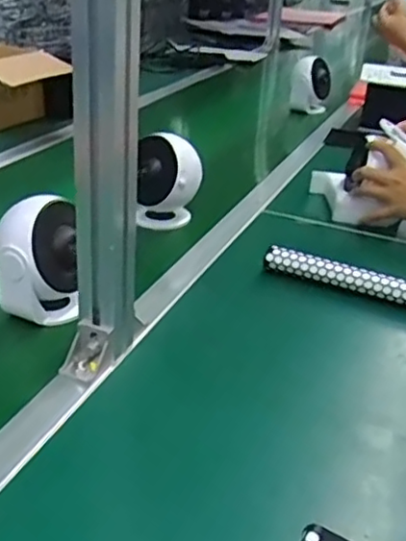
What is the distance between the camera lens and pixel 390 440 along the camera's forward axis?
22.45 inches

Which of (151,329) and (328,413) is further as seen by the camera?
(151,329)

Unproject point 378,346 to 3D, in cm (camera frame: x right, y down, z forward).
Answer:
(18.1, 7.8, 69.4)

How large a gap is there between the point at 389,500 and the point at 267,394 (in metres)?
0.15

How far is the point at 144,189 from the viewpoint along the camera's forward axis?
917 mm

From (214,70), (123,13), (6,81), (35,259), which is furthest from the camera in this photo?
(214,70)

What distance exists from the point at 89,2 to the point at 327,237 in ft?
1.86

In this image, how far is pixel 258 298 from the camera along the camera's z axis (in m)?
0.75

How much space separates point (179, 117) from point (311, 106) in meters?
1.35

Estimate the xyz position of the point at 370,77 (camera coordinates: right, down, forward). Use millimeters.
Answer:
(326, -375, 1309)

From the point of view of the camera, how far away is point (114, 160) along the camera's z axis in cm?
55.7

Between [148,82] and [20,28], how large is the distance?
0.49 m

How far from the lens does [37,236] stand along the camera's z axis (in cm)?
65.9

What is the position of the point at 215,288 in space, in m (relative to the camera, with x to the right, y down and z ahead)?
(0.014, 0.021, 0.759)

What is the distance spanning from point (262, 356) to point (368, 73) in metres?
0.88

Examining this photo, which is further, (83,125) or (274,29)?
(274,29)

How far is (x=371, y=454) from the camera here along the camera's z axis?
55.3 cm

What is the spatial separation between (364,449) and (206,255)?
19.63 inches

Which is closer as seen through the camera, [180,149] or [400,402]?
[400,402]

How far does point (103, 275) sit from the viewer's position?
1.999ft

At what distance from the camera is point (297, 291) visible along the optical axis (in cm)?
79.3

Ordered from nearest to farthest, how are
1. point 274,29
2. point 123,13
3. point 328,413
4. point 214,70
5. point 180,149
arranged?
1. point 123,13
2. point 328,413
3. point 180,149
4. point 214,70
5. point 274,29

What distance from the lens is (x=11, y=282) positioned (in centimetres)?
67.4
